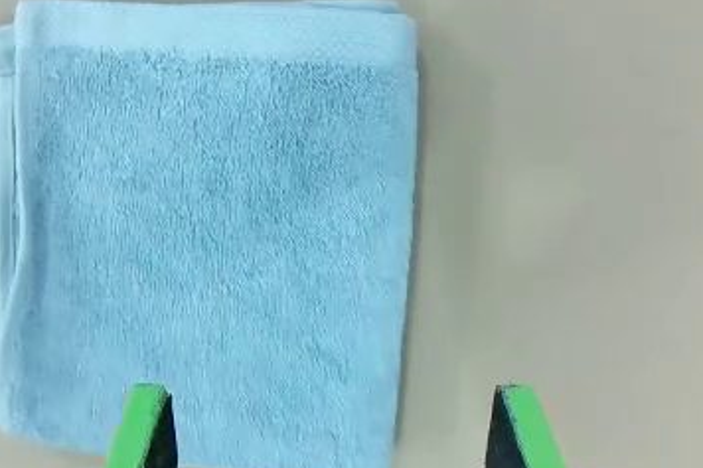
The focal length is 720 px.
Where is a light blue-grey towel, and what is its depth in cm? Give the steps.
Position in the image: (200, 164)
Edges: (197, 6), (197, 467)
Size in the image = 467 - 6 = 461 px
Real size ≈ 17.6 cm
Depth = focal length · real size / size in the image = 720 · 17.6 / 461 = 27.5 cm
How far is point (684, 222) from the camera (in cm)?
24.3
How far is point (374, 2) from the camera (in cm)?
24.3
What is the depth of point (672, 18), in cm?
23.5
